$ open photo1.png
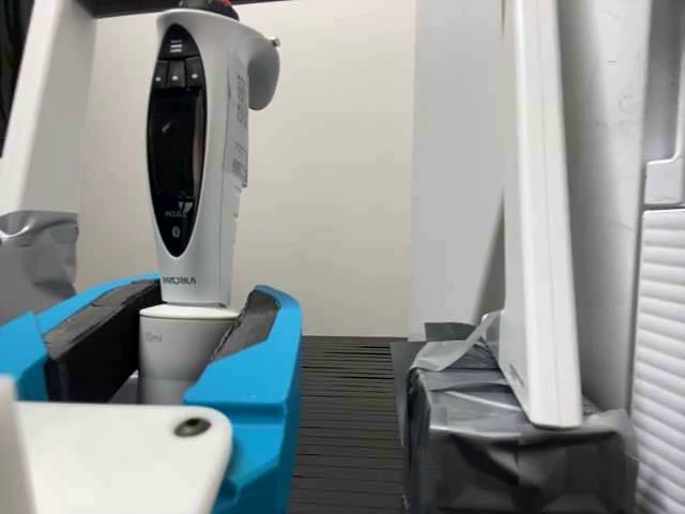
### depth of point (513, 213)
Somewhere near 22.5 cm.

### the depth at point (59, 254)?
Close to 27.1 cm.

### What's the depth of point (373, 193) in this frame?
It's about 87.5 cm away.

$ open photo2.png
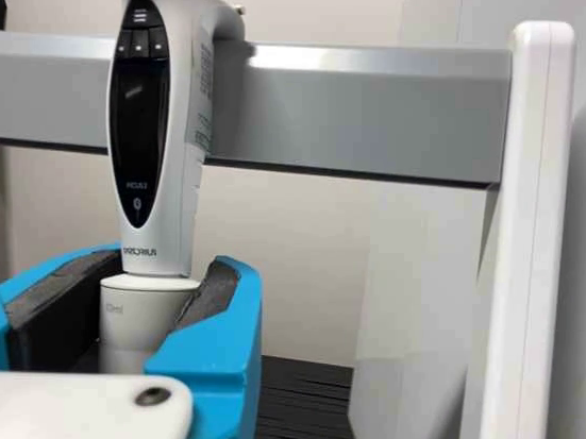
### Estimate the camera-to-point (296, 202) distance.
Estimated at 76.5 cm.

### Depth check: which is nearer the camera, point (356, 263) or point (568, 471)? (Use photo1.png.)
Going with point (568, 471).

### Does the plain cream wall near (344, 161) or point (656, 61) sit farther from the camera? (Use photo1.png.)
My answer is the plain cream wall near (344, 161).

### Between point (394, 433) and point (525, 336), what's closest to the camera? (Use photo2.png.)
Should be point (525, 336).

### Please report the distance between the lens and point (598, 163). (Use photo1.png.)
Roughly 23.9 cm.

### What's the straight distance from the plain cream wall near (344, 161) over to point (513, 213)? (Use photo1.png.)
Straight line: 69.2 cm.

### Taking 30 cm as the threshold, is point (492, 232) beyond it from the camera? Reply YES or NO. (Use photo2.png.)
NO

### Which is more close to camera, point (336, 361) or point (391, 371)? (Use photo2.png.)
Point (391, 371) is the nearer one.

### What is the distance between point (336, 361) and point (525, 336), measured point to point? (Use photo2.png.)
~64.4 cm

